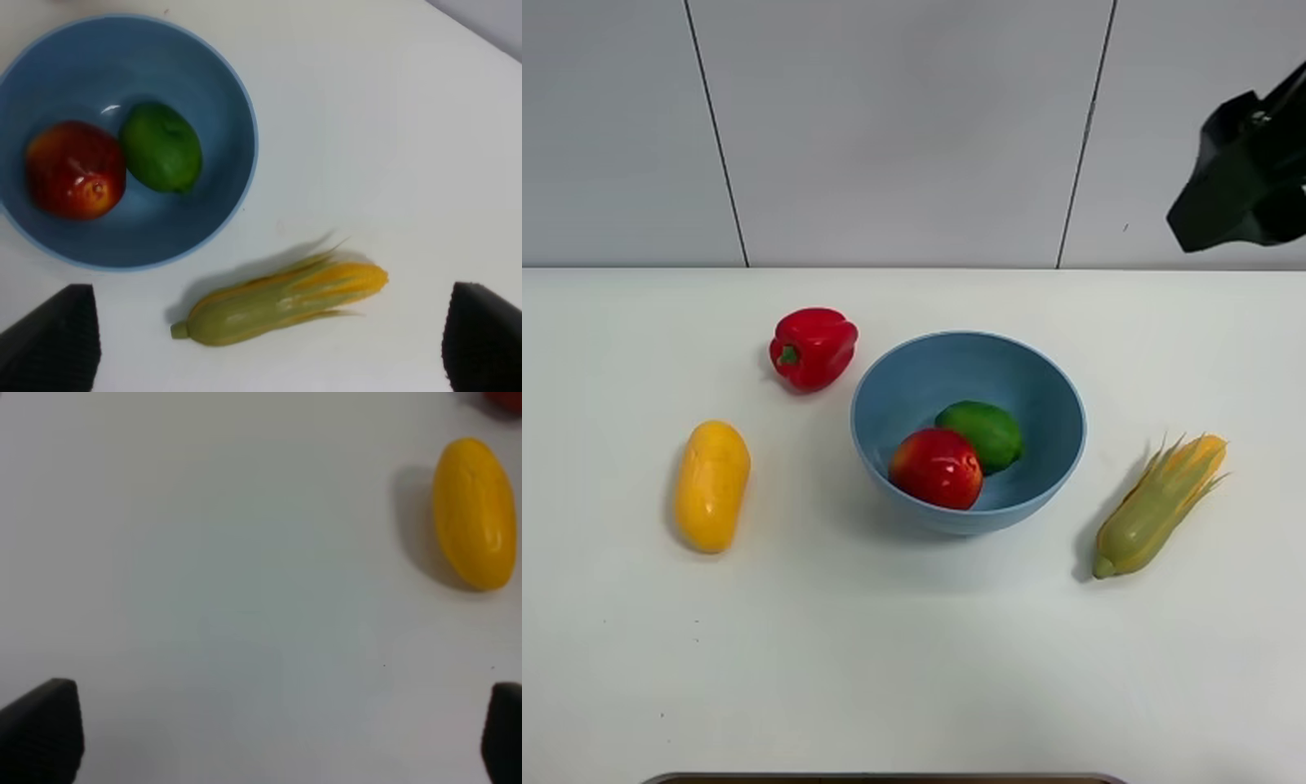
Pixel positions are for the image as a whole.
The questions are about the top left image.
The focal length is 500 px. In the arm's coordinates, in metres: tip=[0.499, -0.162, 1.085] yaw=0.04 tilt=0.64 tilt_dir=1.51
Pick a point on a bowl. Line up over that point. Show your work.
Bowl: pixel (214, 73)
Going straight down, the gripper lands at: (224, 320)
Gap right in the picture ≈ -0.014 m
Gap up in the picture ≈ 0.195 m
Picture right, in the arm's axes = (cos(yaw), sin(yaw)) = (cos(0.04), sin(0.04)) = (0.999, 0.040)
Picture up, in the arm's axes = (-sin(yaw), cos(yaw)) = (-0.040, 0.999)
Move = gap right * picture right + gap up * picture up = -0.014 * (0.999, 0.040) + 0.195 * (-0.040, 0.999) = (-0.022, 0.194) m
Target = tip + move = (0.499, -0.162) + (-0.022, 0.194) = (0.477, 0.032) m
Length of the move = sqrt((-0.022)^2 + 0.194^2) = 0.195 m
Already lined up (within 0.02 m)? 0.195 >= 0.02, so no
